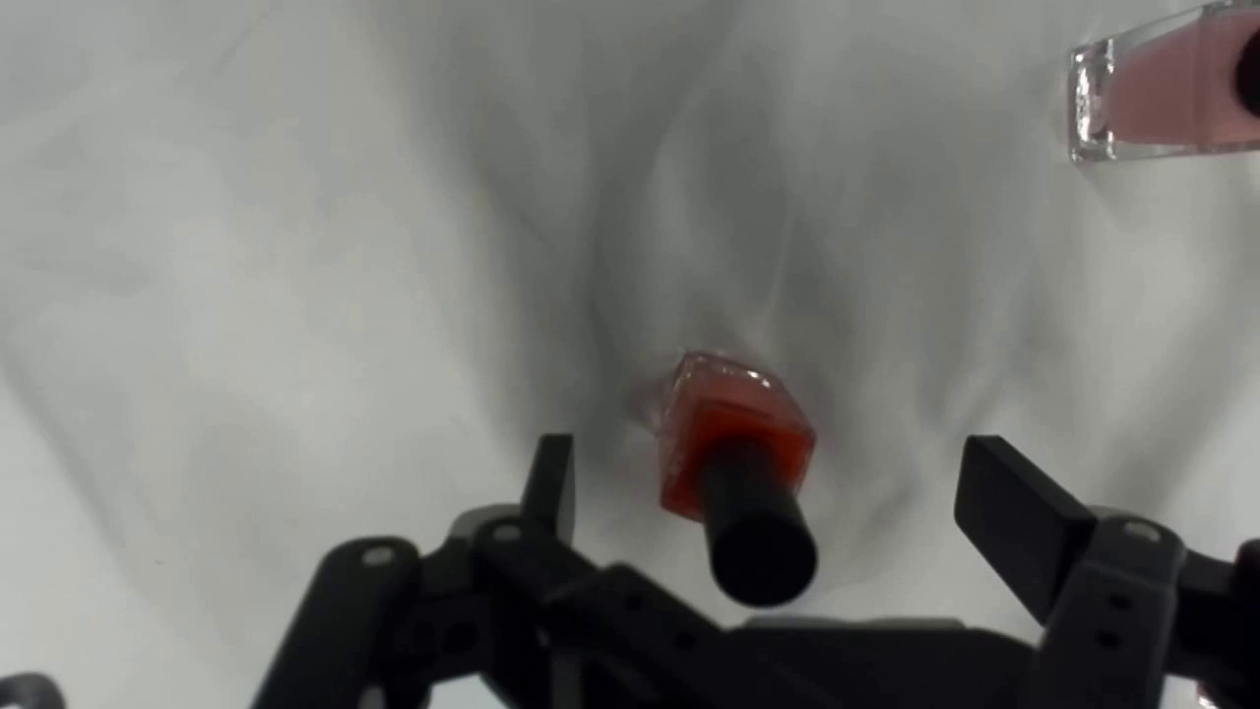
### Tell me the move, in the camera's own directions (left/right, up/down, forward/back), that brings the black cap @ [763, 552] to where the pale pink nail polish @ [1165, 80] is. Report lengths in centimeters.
8.2 centimeters to the right, 8.5 centimeters up, 2.5 centimeters forward.

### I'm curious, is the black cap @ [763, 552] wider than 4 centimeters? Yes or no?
No.

